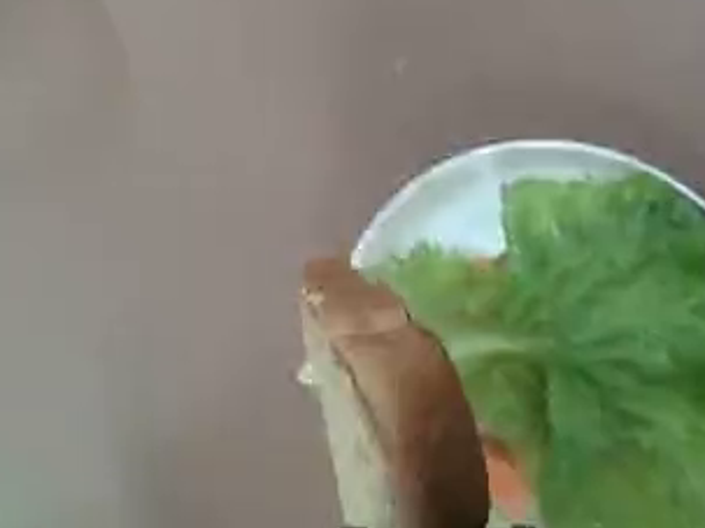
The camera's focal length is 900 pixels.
What is the direct line distance between the white plate located at <445, 210> and the point at <31, 210>?
=> 255 millimetres
distance from camera to the white plate located at <445, 210>?
=> 330 millimetres
How far off is the point at <10, 510> from whoever took this picture?
=> 539 millimetres
If you stretched a string from the point at <250, 159> straight to the point at <168, 359>, how long would it be?
=> 111 millimetres
What's the camera depth reading for the point at <168, 359>?
=> 447 millimetres
